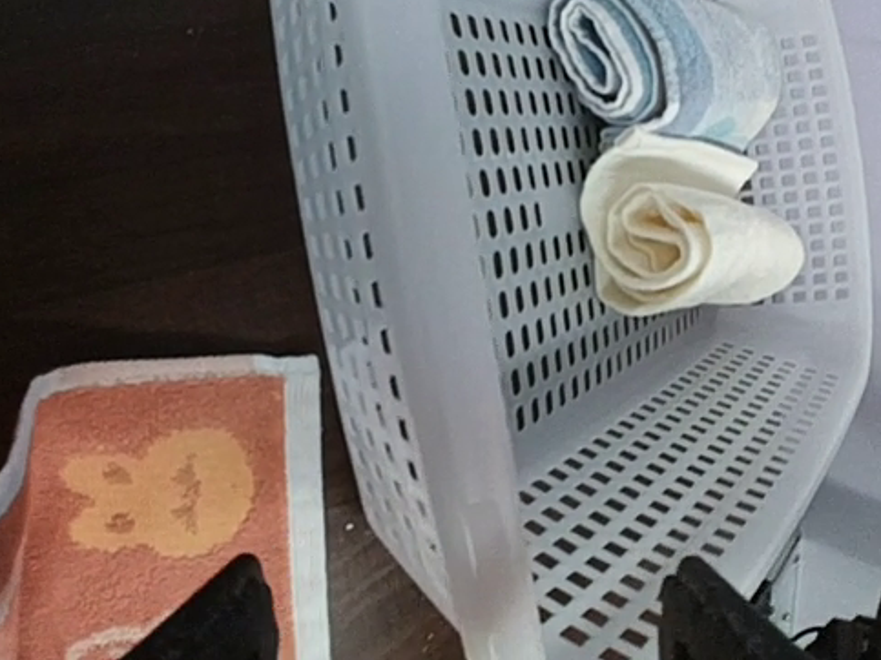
Input: Which of these two is closer to the gripper's fingertips: the rolled cream towel at column 684, row 243 or the orange towel at column 155, row 513?
Output: The orange towel
Input: When the orange towel at column 155, row 513 is moved over to the rolled blue towel at column 666, row 48, does it end up farther from the camera or closer to it?
Output: Farther
Input: The rolled blue towel at column 666, row 48: which way does the orange towel at column 155, row 513 have to move to get there, right or left?
Output: Right
